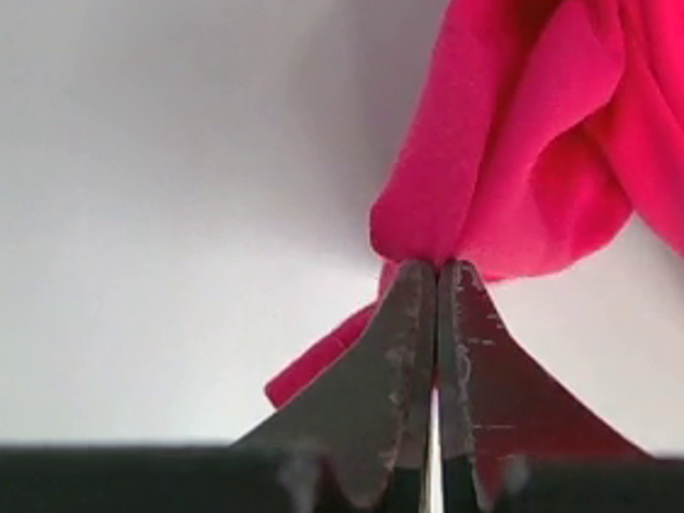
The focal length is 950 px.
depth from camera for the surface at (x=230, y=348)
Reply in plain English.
It's 28.2 cm away.
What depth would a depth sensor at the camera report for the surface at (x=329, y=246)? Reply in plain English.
28.1 cm.
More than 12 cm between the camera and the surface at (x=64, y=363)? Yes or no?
Yes
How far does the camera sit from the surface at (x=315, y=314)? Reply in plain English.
Estimated at 28.4 cm.
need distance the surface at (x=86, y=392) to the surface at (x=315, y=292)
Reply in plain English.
It's about 6.9 cm.
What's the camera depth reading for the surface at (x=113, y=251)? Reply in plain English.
About 27.1 cm.
